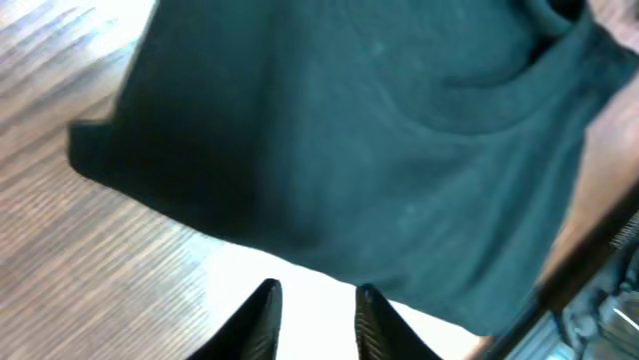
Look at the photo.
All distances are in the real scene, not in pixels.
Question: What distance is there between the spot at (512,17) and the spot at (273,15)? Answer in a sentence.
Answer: The straight-line distance between the spot at (512,17) and the spot at (273,15) is 0.147 metres.

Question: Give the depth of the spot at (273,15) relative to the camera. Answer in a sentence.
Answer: The image puts the spot at (273,15) at a depth of 0.135 metres.

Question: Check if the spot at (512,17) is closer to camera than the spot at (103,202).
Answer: no

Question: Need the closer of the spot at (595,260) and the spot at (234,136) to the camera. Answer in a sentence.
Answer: Between the spot at (595,260) and the spot at (234,136), the one that comes first in depth is the spot at (234,136).

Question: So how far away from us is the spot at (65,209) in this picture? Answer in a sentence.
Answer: In this image, the depth of the spot at (65,209) is roughly 0.125 metres.

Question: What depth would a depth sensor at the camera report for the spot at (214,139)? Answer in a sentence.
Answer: From the viewpoint of this photo, the spot at (214,139) is 0.140 metres away.

